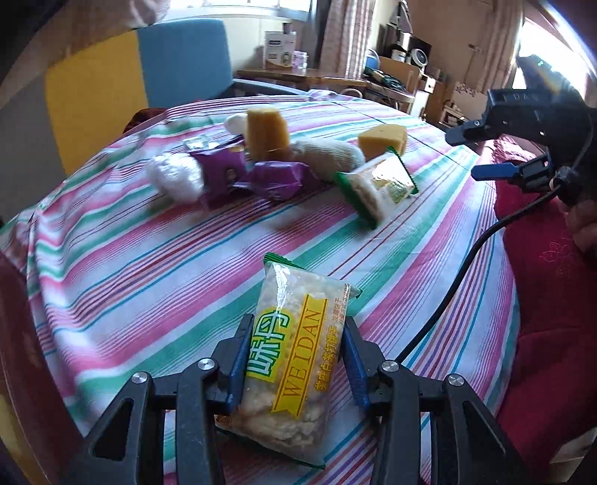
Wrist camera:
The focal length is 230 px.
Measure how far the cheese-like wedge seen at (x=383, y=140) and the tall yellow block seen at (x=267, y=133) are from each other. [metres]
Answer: The distance of the cheese-like wedge seen at (x=383, y=140) from the tall yellow block seen at (x=267, y=133) is about 0.143 m.
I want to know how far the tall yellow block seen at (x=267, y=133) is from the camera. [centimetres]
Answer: The tall yellow block seen at (x=267, y=133) appears at a camera distance of 21.5 cm.
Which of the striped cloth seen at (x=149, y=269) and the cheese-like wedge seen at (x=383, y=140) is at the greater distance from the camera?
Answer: Depth comparison of the striped cloth seen at (x=149, y=269) and the cheese-like wedge seen at (x=383, y=140): the farther is the cheese-like wedge.
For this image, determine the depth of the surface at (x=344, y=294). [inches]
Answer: Measured from the camera, the surface at (x=344, y=294) is 4.4 in away.
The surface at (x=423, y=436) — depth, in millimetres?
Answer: Seen from the camera, the surface at (x=423, y=436) lies at a depth of 89 mm.
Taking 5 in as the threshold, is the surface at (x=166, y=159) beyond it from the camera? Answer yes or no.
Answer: yes
